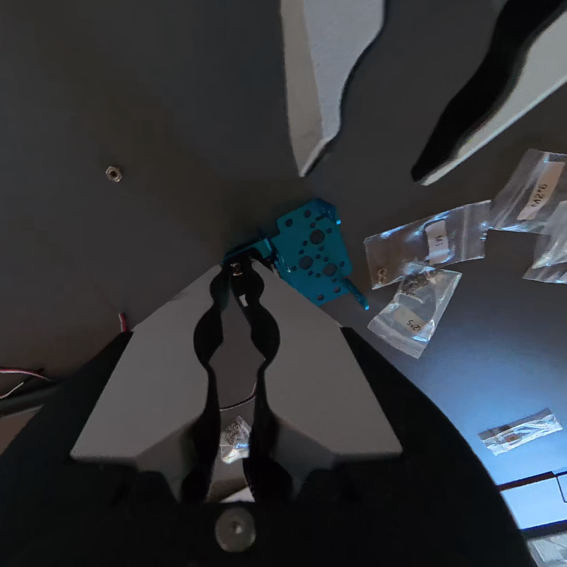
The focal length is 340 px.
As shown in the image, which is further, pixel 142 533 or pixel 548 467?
pixel 548 467

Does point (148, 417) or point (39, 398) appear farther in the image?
point (39, 398)

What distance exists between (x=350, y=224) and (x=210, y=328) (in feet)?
0.39

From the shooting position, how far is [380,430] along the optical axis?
71 mm

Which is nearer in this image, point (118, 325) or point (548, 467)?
point (118, 325)

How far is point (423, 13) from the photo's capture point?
14.4cm

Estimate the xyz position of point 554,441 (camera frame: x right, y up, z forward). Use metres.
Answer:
(0.264, -0.159, 0.367)

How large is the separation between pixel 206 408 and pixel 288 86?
8.4 cm

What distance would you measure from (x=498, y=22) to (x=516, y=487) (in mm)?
502

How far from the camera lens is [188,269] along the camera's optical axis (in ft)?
0.64

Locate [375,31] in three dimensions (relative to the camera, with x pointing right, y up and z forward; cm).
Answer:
(1.8, 5.3, 7.6)

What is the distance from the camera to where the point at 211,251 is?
0.19m

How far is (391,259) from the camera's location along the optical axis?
8.24 inches

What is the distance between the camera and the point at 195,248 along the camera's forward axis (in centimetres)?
18.7

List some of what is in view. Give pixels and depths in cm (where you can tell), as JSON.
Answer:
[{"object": "small silver screw", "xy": [235, 268]}, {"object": "bracket", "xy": [311, 250], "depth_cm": 18.5}]

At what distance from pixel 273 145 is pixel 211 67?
0.04 metres

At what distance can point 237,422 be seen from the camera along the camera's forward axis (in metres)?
0.29

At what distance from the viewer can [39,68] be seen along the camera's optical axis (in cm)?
12.9
